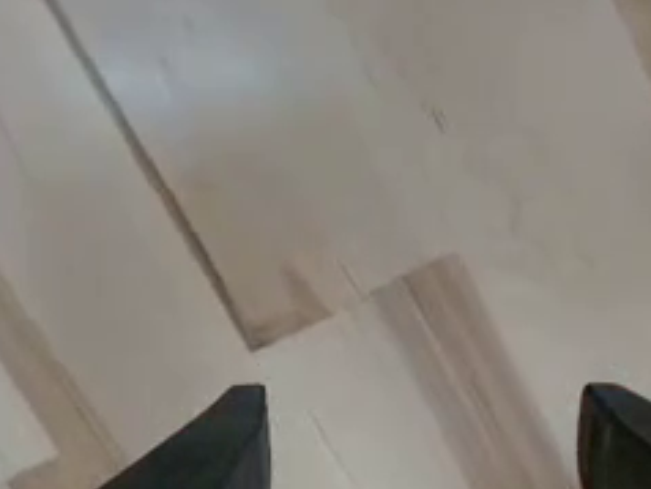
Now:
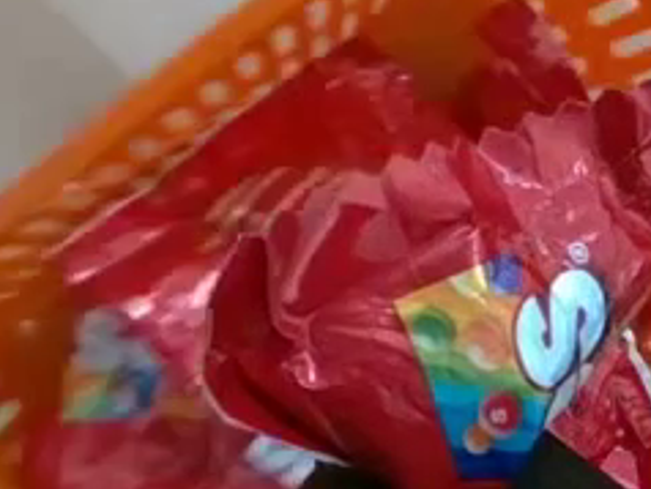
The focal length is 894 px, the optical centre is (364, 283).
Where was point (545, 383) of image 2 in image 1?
moved
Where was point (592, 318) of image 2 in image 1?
out of view
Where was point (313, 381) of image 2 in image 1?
moved
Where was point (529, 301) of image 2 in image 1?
out of view
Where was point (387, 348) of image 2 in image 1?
moved
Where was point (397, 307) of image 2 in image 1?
out of view
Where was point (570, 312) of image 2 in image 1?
out of view
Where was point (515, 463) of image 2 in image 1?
on the gripper
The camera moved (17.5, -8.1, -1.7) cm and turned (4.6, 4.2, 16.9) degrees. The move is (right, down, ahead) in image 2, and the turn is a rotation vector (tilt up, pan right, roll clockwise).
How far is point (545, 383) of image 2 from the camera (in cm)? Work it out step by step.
Same point in image 1: it moved, so can't triangulate
Depth by eye ≈ 8.3 cm
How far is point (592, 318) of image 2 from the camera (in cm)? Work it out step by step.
Same point in image 1: out of view, so can't triangulate
Depth by eye ≈ 8.7 cm
